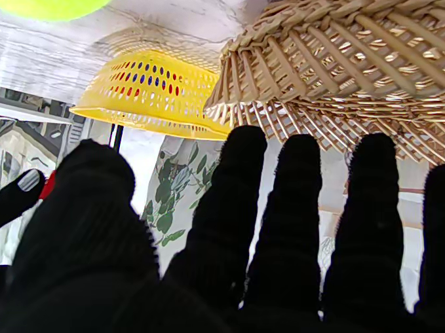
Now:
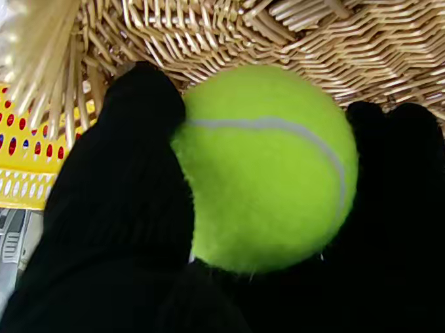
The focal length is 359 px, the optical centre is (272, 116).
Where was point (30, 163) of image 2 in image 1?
[171, 114]
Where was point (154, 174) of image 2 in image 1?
on the gripper
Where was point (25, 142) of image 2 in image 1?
[167, 98]
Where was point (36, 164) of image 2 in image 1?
[174, 115]
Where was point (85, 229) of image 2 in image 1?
on the gripper
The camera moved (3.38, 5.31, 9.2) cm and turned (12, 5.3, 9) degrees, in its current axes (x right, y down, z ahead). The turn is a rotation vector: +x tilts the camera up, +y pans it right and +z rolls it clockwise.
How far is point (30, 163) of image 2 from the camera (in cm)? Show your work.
Same point in image 1: (171, 114)
Lens distortion: small
Without the rotation = (171, 114) rotated by (-12, -5.3, -9) degrees = (138, 211)
Parallax in x = 138 - 30 = 108 px
Pixels from centre = 138 - 272 = -134 px
Depth = (focal length * move right - pixels from centre * move ahead) / parallax = (359 * 3.38 - (-134) * 9.2) / 108 = (1213.42 - (-1232.8)) / 108 = 2446.22 / 108 = 22.7 cm
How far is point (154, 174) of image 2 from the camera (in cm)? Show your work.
Same point in image 1: it moves with the camera, so can't triangulate
Depth by eye ≈ 6.9 cm
